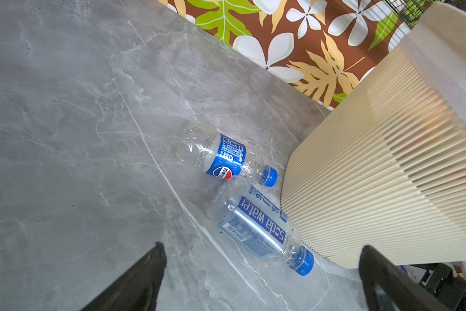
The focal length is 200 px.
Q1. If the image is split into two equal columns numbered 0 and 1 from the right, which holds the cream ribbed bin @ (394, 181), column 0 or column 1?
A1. column 0

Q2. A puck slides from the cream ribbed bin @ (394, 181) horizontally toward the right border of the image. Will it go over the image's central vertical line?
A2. no

